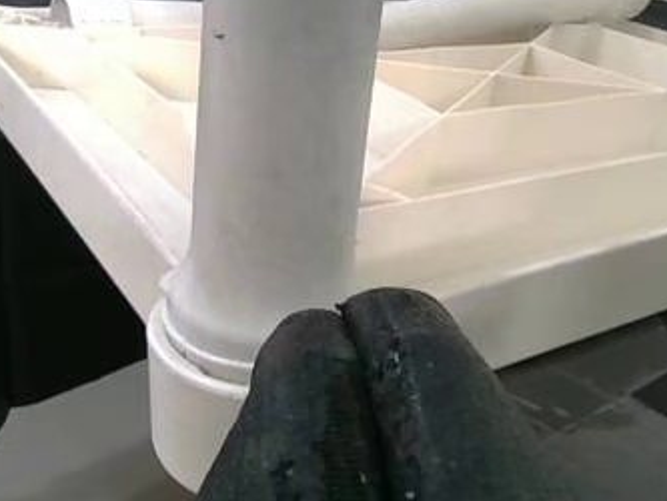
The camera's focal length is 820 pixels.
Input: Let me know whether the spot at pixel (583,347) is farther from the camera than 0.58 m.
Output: No.
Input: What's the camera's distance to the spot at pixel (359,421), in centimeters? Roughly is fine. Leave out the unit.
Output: 7
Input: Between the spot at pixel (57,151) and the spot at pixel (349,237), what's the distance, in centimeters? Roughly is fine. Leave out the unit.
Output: 15
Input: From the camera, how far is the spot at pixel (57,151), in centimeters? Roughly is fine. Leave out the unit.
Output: 29
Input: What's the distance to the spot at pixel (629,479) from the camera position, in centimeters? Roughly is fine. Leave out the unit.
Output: 23
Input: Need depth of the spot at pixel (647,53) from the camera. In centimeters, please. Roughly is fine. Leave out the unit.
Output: 58
